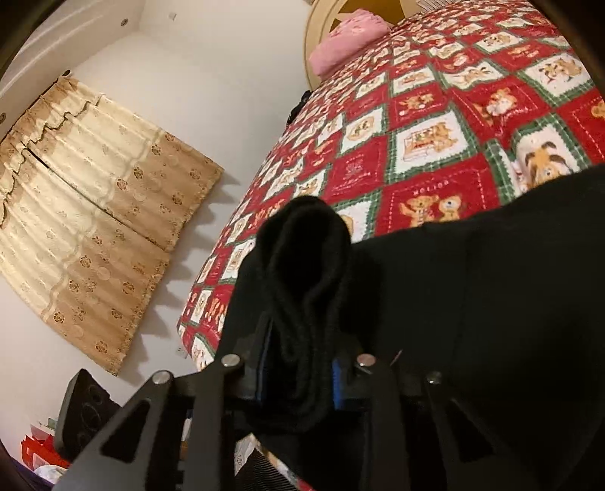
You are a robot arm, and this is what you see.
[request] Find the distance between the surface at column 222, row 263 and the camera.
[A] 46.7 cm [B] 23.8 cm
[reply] A
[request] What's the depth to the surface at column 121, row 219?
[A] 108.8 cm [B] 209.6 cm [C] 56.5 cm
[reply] A
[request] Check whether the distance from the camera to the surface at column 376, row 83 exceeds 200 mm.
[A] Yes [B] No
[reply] A
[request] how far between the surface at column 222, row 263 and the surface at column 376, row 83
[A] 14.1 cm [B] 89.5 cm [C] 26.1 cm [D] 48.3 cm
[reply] D
